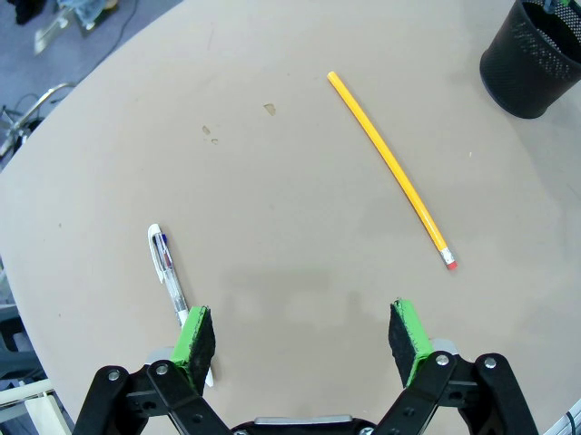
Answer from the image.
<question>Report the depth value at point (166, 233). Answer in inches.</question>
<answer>I'd estimate 10.5 in.</answer>
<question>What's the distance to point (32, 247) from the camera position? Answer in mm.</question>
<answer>Roughly 291 mm from the viewpoint.</answer>
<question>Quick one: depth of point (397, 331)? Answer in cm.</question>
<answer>The depth is 12.8 cm.</answer>
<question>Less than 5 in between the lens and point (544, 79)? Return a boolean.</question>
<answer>False</answer>
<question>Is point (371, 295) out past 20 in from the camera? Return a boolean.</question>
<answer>False</answer>
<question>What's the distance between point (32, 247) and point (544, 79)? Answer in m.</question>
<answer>Roughly 0.511 m in a straight line.</answer>
